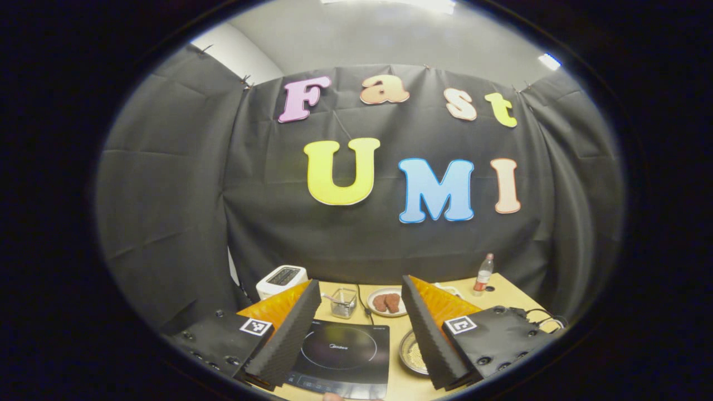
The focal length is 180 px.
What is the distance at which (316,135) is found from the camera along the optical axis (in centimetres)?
85.8

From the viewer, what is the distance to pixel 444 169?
79.2 cm

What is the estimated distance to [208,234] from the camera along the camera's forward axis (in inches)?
26.83

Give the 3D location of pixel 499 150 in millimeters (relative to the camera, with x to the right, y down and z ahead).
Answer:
(822, -339, 732)

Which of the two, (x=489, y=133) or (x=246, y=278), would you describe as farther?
(x=246, y=278)

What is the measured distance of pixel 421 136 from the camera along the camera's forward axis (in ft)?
2.63

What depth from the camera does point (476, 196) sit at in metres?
0.76

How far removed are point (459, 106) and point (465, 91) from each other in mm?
188

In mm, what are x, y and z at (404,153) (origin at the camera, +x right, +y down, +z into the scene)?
(231, -273, 816)

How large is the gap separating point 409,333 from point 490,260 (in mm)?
485

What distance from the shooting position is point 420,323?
7.9 centimetres

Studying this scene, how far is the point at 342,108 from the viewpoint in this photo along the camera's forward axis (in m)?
0.84

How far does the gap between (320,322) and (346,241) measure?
44.9 centimetres

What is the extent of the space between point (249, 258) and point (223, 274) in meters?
0.21

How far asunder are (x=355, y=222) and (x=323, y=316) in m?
0.51

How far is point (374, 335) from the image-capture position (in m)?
0.41

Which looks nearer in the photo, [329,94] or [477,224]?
[477,224]

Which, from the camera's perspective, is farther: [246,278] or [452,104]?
[246,278]

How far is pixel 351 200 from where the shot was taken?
0.83m

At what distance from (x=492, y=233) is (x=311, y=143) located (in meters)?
1.10

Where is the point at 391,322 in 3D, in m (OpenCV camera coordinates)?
(0.135, 0.521, 0.529)
